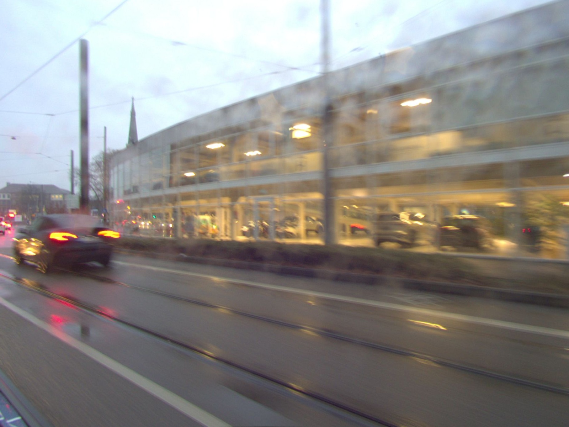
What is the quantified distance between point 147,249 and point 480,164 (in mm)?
12773

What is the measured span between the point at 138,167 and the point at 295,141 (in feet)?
59.7

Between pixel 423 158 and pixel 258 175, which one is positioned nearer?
pixel 423 158

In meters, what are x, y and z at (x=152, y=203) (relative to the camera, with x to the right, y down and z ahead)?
(-9.30, -0.70, 24.35)

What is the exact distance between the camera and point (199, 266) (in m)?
11.8

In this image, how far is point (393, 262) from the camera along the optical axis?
8.06 meters

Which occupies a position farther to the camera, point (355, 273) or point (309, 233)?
point (309, 233)

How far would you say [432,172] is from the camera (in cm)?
1233

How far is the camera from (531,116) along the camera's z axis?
1055 centimetres

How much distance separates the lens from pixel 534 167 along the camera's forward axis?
428 inches

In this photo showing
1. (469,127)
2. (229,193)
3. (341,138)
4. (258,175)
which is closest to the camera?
(469,127)

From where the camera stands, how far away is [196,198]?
20.0 metres

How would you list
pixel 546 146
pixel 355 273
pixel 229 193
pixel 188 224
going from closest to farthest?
pixel 355 273 < pixel 546 146 < pixel 229 193 < pixel 188 224

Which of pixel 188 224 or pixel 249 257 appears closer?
pixel 249 257

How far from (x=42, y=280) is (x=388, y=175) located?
1112 centimetres

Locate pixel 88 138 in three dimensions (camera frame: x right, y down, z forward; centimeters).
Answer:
(-1257, -464, 2207)

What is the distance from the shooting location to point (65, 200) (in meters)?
31.7

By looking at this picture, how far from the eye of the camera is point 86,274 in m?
9.35

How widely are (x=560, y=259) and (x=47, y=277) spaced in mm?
13675

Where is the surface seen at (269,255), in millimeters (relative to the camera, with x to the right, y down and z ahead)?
(-443, 1180, 10275)

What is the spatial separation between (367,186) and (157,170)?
21358mm

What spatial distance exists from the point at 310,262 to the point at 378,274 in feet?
6.44

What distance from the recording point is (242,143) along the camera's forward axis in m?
19.6
